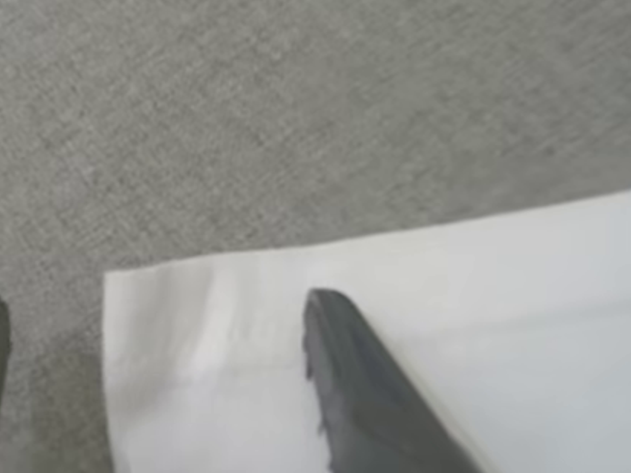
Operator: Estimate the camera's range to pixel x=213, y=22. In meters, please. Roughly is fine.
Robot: 0.13 meters.
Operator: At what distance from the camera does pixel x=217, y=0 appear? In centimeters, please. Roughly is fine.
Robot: 14 centimeters.
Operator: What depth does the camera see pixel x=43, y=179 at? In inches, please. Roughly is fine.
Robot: 5 inches.
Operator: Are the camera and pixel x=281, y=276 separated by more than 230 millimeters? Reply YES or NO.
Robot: NO.
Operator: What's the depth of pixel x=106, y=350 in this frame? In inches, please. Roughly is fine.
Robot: 4 inches.
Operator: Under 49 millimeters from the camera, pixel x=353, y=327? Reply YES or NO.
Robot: NO.
